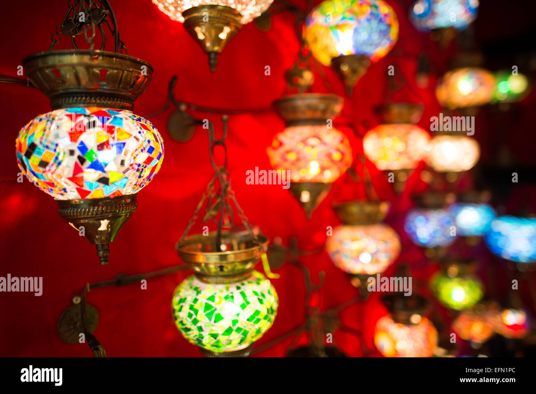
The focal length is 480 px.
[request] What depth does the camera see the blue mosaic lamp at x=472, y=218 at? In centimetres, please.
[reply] about 117.4cm
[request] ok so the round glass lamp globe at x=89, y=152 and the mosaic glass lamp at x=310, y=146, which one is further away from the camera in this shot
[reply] the mosaic glass lamp
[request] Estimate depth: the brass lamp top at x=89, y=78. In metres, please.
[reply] about 0.434m
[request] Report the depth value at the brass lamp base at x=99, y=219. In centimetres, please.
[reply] about 45.2cm
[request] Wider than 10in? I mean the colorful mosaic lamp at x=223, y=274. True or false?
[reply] false
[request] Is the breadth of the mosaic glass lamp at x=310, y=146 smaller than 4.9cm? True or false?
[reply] false
